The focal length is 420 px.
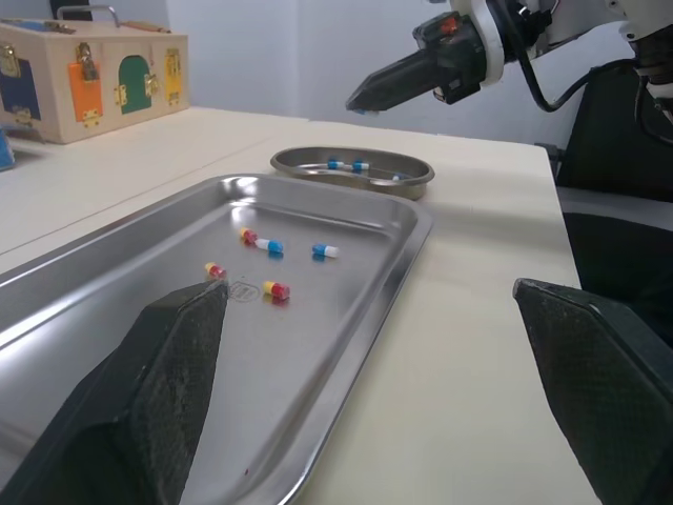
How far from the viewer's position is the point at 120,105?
24.67 inches

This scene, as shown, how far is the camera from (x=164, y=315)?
0.072 m

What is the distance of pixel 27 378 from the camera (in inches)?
7.74

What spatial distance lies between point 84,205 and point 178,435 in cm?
38.4

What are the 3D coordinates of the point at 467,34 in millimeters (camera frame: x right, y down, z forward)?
(91, -152, 290)

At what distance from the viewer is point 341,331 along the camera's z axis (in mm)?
236

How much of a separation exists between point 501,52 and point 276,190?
218 millimetres

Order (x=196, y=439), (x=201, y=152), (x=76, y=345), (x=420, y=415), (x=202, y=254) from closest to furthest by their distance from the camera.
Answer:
(x=196, y=439) < (x=420, y=415) < (x=76, y=345) < (x=202, y=254) < (x=201, y=152)

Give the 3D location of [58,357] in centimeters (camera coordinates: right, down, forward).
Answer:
(-14.2, 5.4, 20.9)

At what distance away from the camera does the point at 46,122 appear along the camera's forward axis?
0.549 meters

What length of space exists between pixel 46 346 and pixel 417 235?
0.238 metres

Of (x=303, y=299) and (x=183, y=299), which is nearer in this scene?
(x=183, y=299)

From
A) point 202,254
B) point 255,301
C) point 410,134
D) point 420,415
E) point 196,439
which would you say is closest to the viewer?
point 196,439

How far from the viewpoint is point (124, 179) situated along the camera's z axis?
0.447 m

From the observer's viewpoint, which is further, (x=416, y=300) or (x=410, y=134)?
(x=410, y=134)

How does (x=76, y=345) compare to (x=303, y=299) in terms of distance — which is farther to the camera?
(x=303, y=299)

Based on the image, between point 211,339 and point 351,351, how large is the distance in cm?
11.3

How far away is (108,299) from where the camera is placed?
10.07 inches

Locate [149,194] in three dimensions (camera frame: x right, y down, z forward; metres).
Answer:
(-0.186, -0.057, 0.413)

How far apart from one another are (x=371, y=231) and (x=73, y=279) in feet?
0.718

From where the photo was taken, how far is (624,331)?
6.8 centimetres

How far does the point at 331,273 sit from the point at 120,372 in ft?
0.772

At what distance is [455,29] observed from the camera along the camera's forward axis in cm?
29.4
